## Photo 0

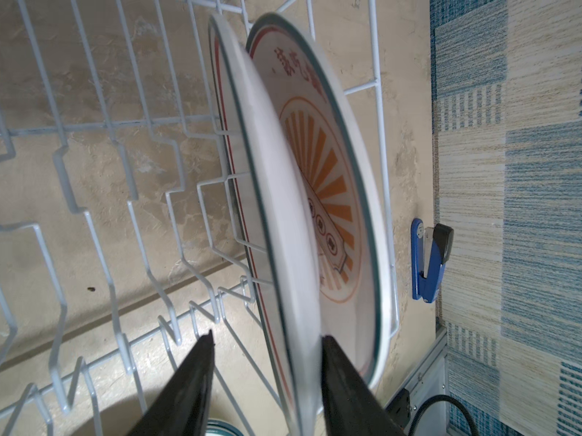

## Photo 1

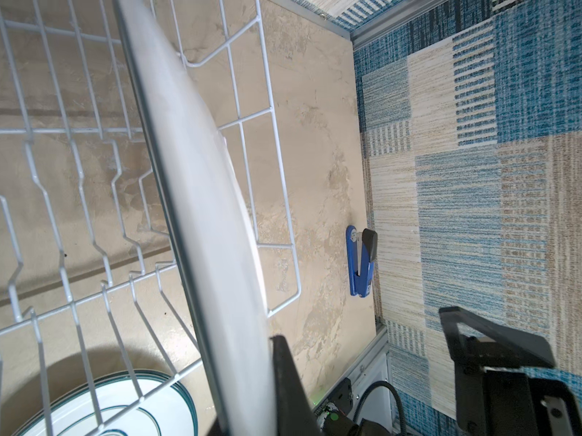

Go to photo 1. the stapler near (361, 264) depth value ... 22.6 in
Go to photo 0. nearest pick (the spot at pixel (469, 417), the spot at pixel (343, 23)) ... The spot at pixel (343, 23)
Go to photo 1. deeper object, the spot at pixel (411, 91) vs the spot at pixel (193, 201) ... The spot at pixel (411, 91)
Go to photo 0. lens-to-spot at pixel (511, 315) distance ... 22.1 in
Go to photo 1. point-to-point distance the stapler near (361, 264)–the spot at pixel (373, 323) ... 8.1 in
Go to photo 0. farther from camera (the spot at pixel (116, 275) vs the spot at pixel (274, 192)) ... The spot at pixel (116, 275)
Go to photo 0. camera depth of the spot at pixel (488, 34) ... 18.9 in
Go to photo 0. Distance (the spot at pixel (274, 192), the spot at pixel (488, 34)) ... 24.8 in
